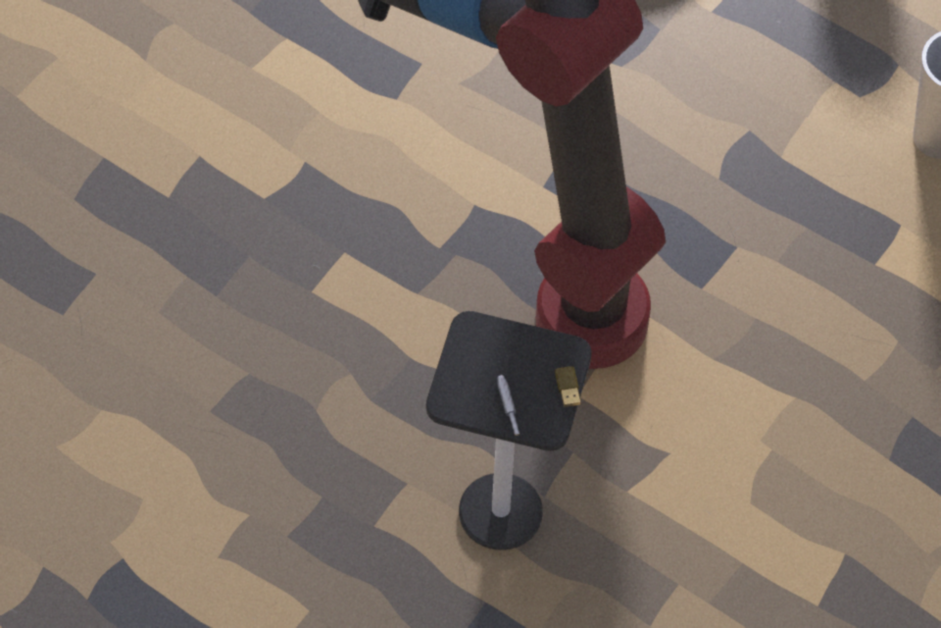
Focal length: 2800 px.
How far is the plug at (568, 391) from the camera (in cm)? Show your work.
True span ≈ 3.0 cm
Endpoints: (563, 367), (572, 405)
Span in the image = √((572 - 563)² + (405 - 367)²) = 39 px
Distance from the camera = focal length × true span / span in the image = 2800 × 3.0 / 39 = 215.4 cm
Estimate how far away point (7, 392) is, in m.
2.29
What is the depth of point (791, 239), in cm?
238.5
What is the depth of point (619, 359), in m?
2.31
